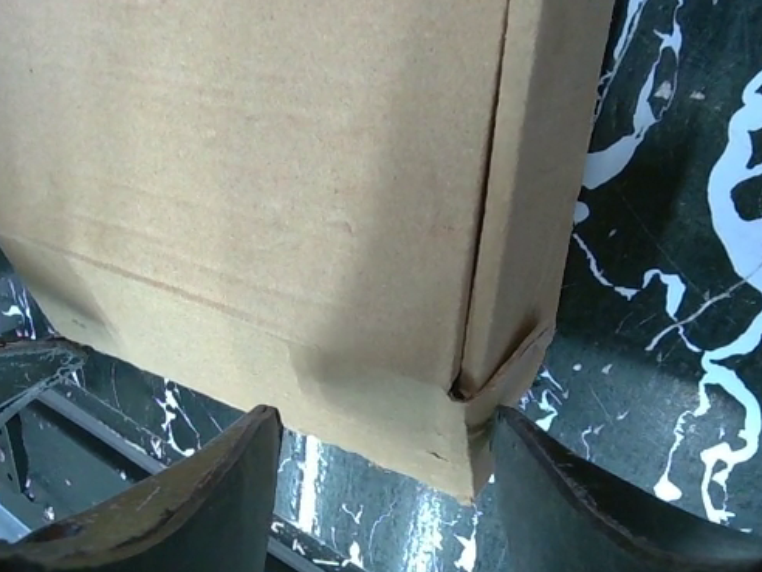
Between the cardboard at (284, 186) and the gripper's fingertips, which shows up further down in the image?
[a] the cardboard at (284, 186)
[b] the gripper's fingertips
b
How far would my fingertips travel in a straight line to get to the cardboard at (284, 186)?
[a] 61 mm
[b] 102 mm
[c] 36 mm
a
